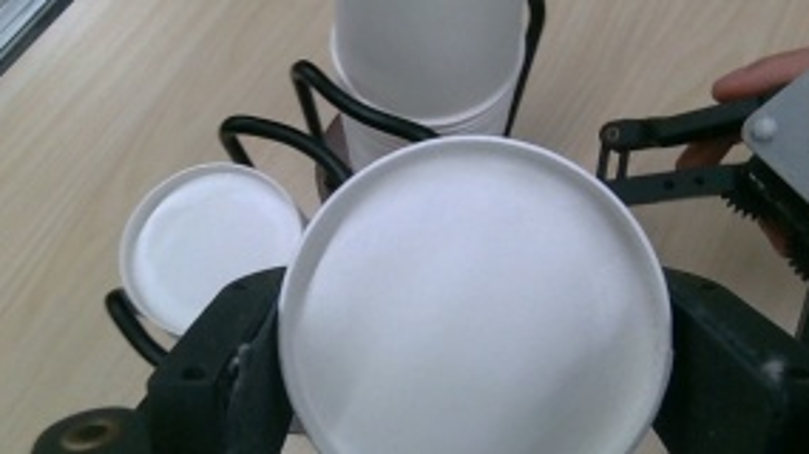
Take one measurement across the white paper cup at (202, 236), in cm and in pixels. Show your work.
True span ≈ 5.3 cm
Endpoints: (126, 287), (280, 186)
Span in pixels = sqrt((280 - 126)^2 + (287 - 186)^2) = 184 px
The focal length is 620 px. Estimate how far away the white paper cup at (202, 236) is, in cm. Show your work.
Depth = focal length * true span / span in pixels = 620 * 5.3 / 184 = 17.9 cm
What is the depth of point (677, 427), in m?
0.09
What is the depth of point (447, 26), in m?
0.19
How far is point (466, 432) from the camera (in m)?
0.09
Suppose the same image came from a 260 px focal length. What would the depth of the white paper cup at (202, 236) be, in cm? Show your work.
Depth = focal length * true span / span in pixels = 260 * 5.3 / 184 = 7.5 cm
